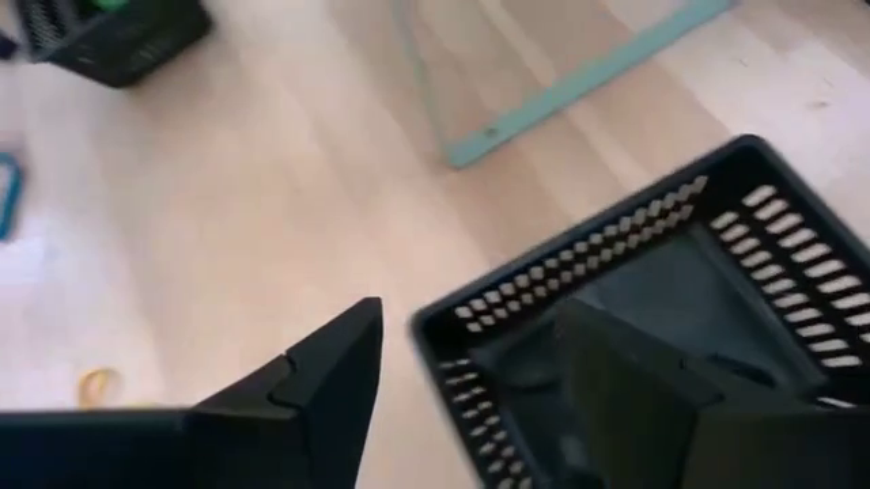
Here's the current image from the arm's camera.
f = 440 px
In the camera picture, the jaws need to travel toward the black basket at (110, 45) by going up.
Relative to the jaws, the side-to-side position of the black basket at (110, 45) is 0.22 meters to the left.
